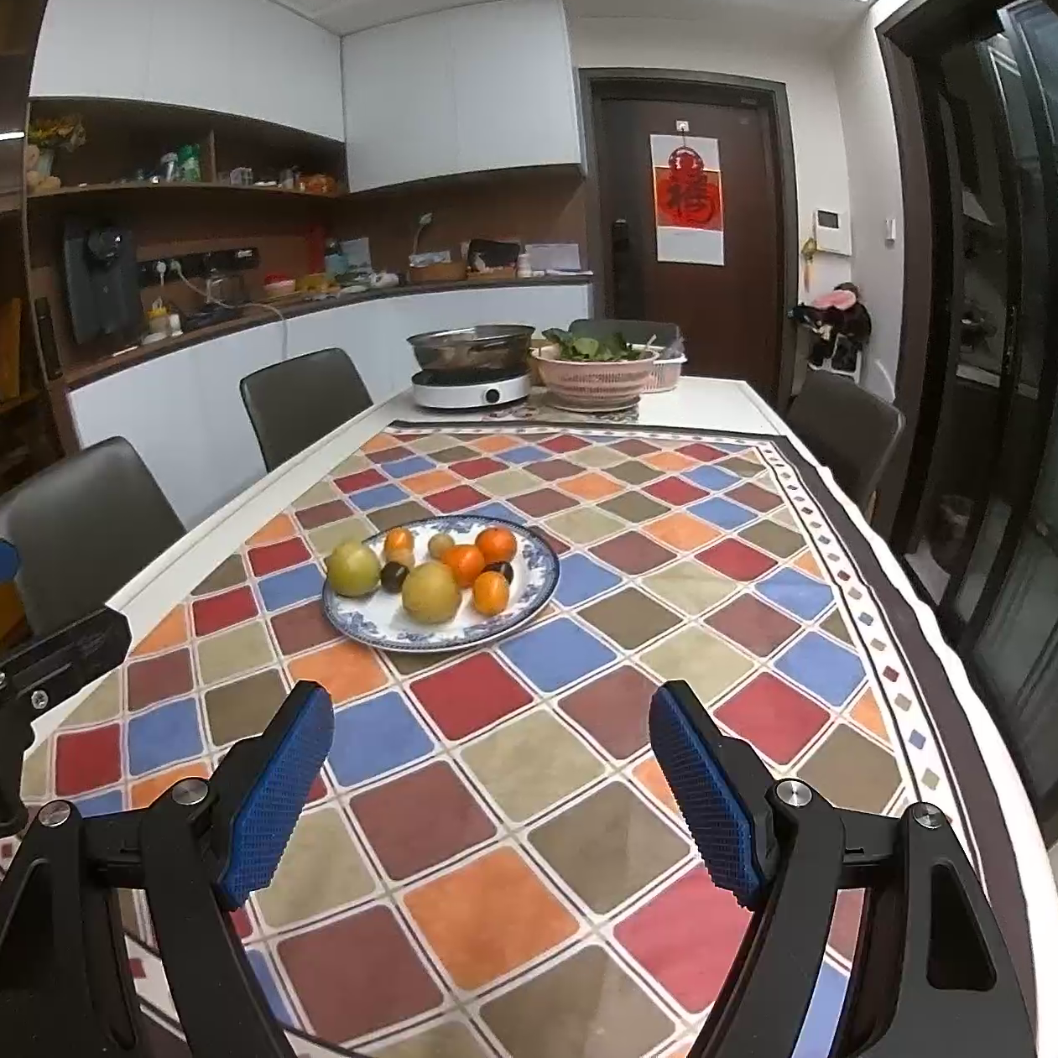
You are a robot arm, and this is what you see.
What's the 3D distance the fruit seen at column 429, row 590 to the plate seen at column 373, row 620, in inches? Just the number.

2.5

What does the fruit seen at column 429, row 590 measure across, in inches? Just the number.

1.8

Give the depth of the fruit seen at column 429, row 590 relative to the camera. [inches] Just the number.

16.0

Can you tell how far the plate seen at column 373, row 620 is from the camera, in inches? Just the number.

16.9

